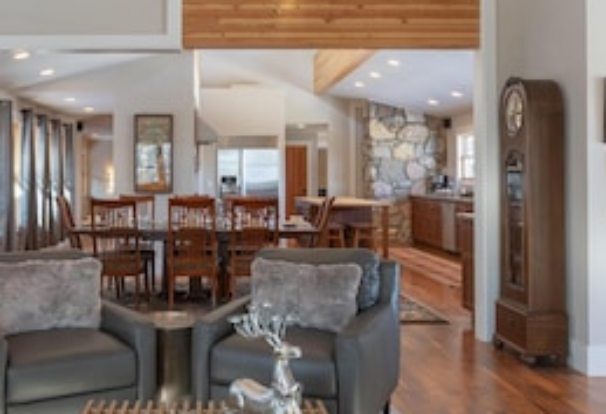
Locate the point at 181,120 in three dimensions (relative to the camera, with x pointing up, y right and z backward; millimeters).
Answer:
(1206, -1721, -9601)

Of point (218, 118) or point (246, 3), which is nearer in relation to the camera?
point (246, 3)

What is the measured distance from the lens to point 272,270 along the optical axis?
11.6 feet

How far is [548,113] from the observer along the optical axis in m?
4.86

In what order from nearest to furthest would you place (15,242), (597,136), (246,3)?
1. (597,136)
2. (246,3)
3. (15,242)

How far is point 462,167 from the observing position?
12294 millimetres

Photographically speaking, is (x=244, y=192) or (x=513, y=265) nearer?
(x=513, y=265)

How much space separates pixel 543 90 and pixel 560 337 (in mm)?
1609

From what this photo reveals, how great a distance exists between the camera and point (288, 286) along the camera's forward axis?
11.4 feet

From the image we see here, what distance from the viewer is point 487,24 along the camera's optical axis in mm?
5548

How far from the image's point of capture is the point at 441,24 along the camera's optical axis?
5643mm

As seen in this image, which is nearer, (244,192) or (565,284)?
(565,284)

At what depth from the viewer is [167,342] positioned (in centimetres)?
326

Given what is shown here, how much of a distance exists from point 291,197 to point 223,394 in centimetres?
980

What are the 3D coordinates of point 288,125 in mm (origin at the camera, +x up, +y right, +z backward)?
(1493, -317, -12821)

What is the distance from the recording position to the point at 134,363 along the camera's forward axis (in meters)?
3.02

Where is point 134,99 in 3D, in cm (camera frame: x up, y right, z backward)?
(150, -237, -955)

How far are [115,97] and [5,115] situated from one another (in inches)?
60.6

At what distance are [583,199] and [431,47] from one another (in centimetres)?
170

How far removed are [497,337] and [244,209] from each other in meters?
2.47

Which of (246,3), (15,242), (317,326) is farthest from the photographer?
(15,242)

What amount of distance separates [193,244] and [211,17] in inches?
77.5

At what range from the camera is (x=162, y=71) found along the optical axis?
31.2 ft
